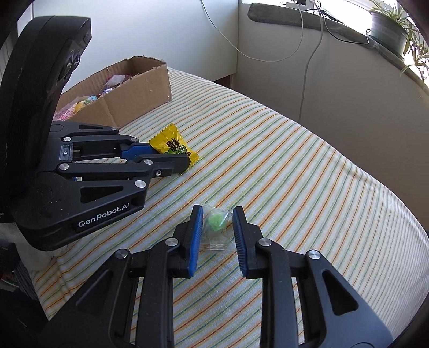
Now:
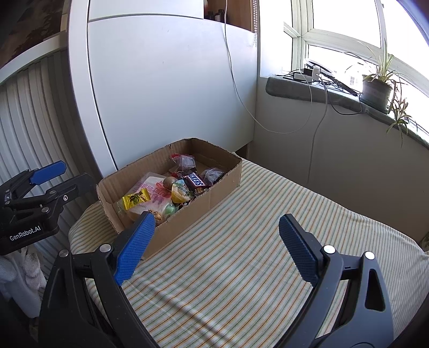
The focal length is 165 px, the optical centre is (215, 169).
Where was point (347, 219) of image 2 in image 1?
[336, 169]
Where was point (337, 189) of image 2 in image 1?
[335, 140]
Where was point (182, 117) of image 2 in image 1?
[130, 40]
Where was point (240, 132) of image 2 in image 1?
[215, 60]
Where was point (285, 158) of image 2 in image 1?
[272, 93]
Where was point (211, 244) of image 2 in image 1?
hidden
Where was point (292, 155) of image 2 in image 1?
[280, 89]
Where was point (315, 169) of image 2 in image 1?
[308, 110]
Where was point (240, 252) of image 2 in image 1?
hidden
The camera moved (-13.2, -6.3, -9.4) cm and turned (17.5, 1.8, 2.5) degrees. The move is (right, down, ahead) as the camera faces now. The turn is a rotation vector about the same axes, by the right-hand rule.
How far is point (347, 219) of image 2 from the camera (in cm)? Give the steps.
Match in image 1: (336, 169)
Lens distortion: too large to triangulate
Depth ≈ 24.6 cm
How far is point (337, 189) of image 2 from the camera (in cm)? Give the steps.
Match in image 1: (335, 140)
Lens distortion: too large to triangulate
Depth ≈ 55.6 cm
